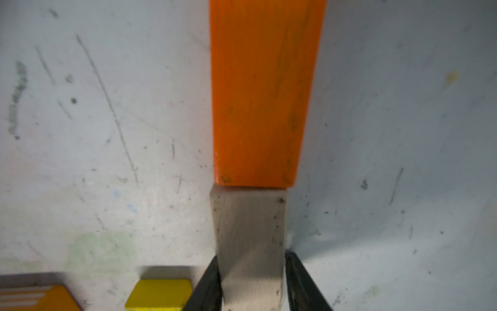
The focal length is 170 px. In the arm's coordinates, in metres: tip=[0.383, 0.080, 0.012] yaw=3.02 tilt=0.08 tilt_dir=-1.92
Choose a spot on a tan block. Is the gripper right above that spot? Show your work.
Tan block: pixel (250, 223)
Where the gripper would land: (252, 261)
Error right in the image ~ -0.001 m
Error up in the image ~ 0.038 m
Image right, in the arm's axes = (cos(yaw), sin(yaw)) = (cos(3.02), sin(3.02)) = (-0.993, 0.121)
Image up, in the arm's axes = (-sin(yaw), cos(yaw)) = (-0.121, -0.993)
Move = error right * image right + error up * image up = -0.001 * (-0.993, 0.121) + 0.038 * (-0.121, -0.993) = (-0.004, -0.038) m
New position = tip + move = (0.383, 0.080) + (-0.004, -0.038) = (0.379, 0.042) m
Distance to move = sqrt((-0.004)**2 + (-0.038)**2) = 0.038 m
Lined up (within 0.02 m)? 0.038 >= 0.02, so no
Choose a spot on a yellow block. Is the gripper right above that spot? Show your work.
Yellow block: pixel (158, 295)
Where the gripper would land: (252, 261)
Error right in the image ~ -0.050 m
Error up in the image ~ -0.014 m
Image right, in the arm's axes = (cos(yaw), sin(yaw)) = (cos(3.02), sin(3.02)) = (-0.993, 0.121)
Image up, in the arm's axes = (-sin(yaw), cos(yaw)) = (-0.121, -0.993)
Move = error right * image right + error up * image up = -0.050 * (-0.993, 0.121) + (-0.014) * (-0.121, -0.993) = (0.051, 0.008) m
New position = tip + move = (0.383, 0.080) + (0.051, 0.008) = (0.434, 0.088) m
Distance to move = sqrt(0.051**2 + 0.008**2) = 0.052 m
Lined up (within 0.02 m)? 0.052 >= 0.02, so no
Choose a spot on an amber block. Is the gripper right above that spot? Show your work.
Amber block: pixel (53, 300)
Where the gripper would land: (252, 261)
Error right in the image ~ -0.108 m
Error up in the image ~ -0.019 m
Image right, in the arm's axes = (cos(yaw), sin(yaw)) = (cos(3.02), sin(3.02)) = (-0.993, 0.121)
Image up, in the arm's axes = (-sin(yaw), cos(yaw)) = (-0.121, -0.993)
Move = error right * image right + error up * image up = -0.108 * (-0.993, 0.121) + (-0.019) * (-0.121, -0.993) = (0.110, 0.006) m
New position = tip + move = (0.383, 0.080) + (0.110, 0.006) = (0.493, 0.086) m
Distance to move = sqrt(0.110**2 + 0.006**2) = 0.110 m
Lined up (within 0.02 m)? 0.110 >= 0.02, so no
